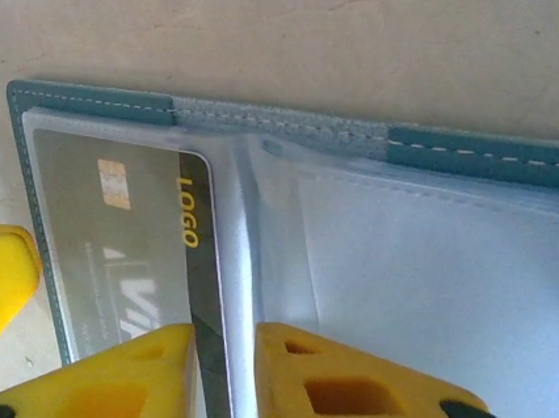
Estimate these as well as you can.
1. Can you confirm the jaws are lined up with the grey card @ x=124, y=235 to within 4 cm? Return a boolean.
True
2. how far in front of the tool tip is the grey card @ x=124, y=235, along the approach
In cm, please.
3.9
